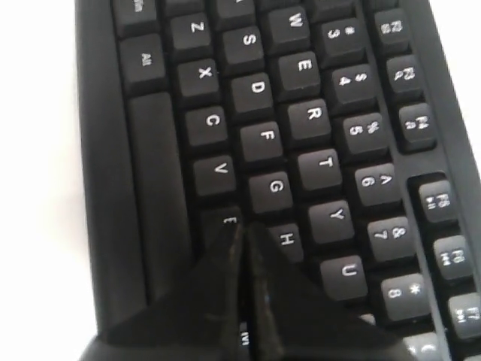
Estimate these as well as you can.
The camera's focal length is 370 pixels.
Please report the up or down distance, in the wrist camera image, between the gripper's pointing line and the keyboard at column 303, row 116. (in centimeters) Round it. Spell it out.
four centimetres up
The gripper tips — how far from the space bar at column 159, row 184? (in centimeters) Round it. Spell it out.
four centimetres
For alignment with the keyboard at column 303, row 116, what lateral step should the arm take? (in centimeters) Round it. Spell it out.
two centimetres to the right
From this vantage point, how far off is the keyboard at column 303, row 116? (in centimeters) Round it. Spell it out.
fourteen centimetres
